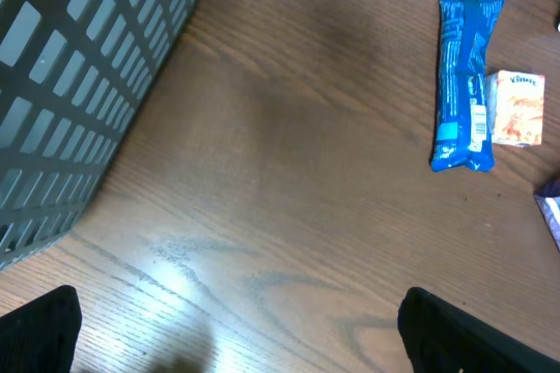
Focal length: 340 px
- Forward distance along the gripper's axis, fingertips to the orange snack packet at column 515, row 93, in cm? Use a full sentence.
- Only counting the approach direction, the orange snack packet at column 515, row 93 is forward of the fingertip plane by 28.9 cm.
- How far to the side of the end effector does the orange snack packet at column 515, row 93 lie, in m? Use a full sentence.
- For the fingers to line up with the orange snack packet at column 515, row 93, the hand should shift 0.293 m right.
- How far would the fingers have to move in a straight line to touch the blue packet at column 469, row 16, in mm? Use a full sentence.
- Distance from the claw tips to the blue packet at column 469, row 16 is estimated at 422 mm.
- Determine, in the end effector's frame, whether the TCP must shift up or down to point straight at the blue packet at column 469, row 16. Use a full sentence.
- In the gripper frame, pointing straight at the blue packet at column 469, row 16 requires the gripper to move up.
